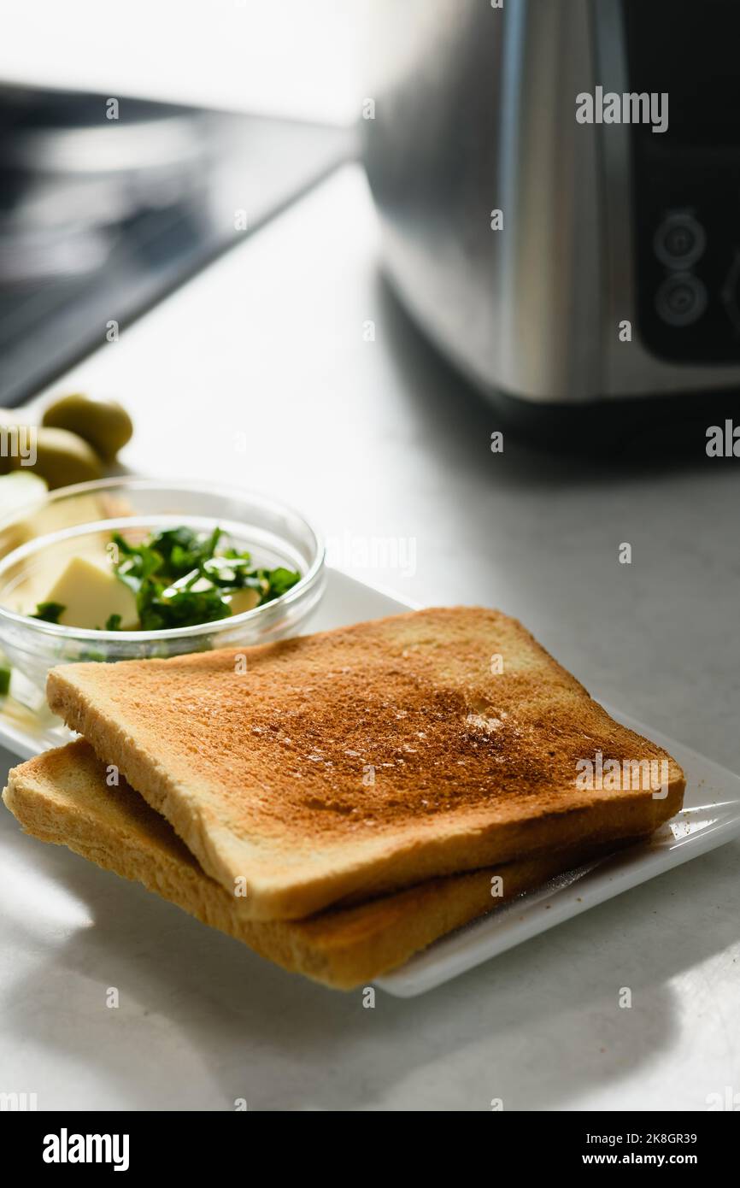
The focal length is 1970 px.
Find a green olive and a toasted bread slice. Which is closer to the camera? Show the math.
Green olive: pixel (61, 457), depth ≈ 55.7 cm
Toasted bread slice: pixel (366, 755), depth ≈ 38.9 cm
Depths: 38.9 < 55.7
Closer to the camera: toasted bread slice
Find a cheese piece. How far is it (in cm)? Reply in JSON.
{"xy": [93, 596], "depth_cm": 45.6}
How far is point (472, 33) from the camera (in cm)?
51.8
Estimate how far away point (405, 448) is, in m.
0.60
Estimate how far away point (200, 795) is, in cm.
37.3
